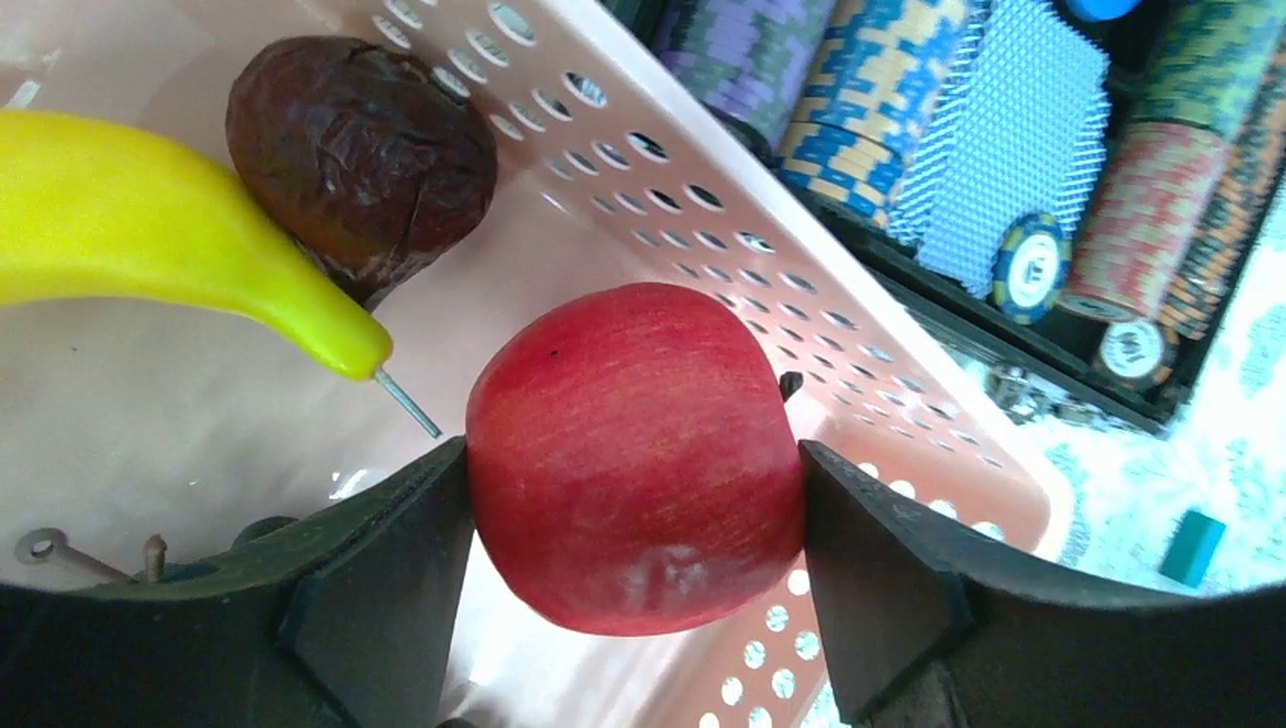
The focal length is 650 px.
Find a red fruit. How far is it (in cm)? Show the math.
Pixel: (636, 469)
Edges: (577, 298), (681, 628)
Span in the image = √((681 − 577)² + (628 − 298)²) = 346 px
Physical span ≈ 6.7 cm
Depth = focal length × physical span / span in the image = 650 × 6.7 / 346 = 12.6 cm
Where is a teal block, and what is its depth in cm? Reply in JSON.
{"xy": [1189, 554], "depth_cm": 38.8}
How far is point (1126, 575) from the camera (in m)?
0.377
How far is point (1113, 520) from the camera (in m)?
0.356
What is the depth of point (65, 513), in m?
0.147
